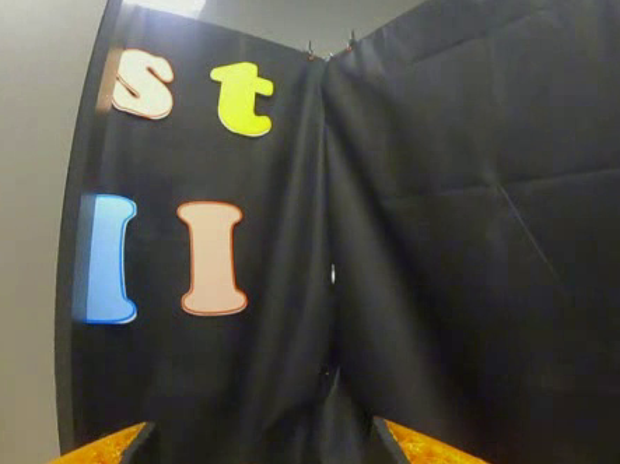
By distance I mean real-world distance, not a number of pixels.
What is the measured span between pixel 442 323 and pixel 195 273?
542mm

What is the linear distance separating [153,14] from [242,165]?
535mm

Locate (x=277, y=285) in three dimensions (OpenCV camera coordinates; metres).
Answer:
(-0.076, 0.148, 1.066)

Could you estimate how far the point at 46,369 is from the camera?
13.21 inches

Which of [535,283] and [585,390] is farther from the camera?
[535,283]

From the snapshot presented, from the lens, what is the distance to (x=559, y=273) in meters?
0.63

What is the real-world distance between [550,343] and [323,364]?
591 mm

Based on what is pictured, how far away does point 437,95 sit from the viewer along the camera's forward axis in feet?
2.95

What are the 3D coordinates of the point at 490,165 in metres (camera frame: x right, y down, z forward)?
(0.335, -0.138, 0.768)

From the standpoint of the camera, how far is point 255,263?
105.3 centimetres

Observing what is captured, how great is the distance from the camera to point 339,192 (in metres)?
1.13

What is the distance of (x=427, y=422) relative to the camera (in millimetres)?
806

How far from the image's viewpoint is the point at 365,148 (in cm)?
108.2

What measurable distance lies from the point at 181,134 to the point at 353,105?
1.523ft

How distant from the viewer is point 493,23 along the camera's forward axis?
0.78m

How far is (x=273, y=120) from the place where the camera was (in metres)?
1.17

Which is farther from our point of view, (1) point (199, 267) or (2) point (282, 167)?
(2) point (282, 167)

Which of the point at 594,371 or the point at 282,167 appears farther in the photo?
the point at 282,167

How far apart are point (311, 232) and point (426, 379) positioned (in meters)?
0.50

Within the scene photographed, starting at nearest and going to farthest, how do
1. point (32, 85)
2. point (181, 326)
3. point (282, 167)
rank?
point (32, 85) < point (181, 326) < point (282, 167)

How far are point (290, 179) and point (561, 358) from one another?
809 mm

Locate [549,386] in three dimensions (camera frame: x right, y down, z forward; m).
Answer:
(0.396, 0.279, 0.610)

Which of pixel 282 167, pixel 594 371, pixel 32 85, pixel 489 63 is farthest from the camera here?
pixel 282 167
